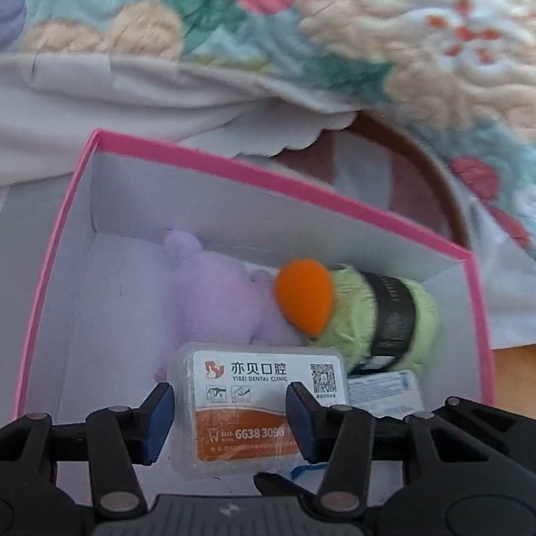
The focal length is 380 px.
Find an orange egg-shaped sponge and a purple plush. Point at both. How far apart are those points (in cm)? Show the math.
Orange egg-shaped sponge: at (304, 292), depth ≈ 23.9 cm
Purple plush: at (214, 302), depth ≈ 24.1 cm
Gap in the image plane ≈ 5.9 cm
Depth gap = 24.1 − 23.9 = 0.2 cm
Total distance = √(gap in the image plane² + depth gap²) = √(5.9² + 0.2²) = 5.9 cm
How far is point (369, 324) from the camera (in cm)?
23.9
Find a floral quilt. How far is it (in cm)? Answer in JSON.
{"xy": [450, 71], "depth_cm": 14.8}
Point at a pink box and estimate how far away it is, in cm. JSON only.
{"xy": [274, 181], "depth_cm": 20.5}
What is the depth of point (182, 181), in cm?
20.9
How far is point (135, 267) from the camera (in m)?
0.27
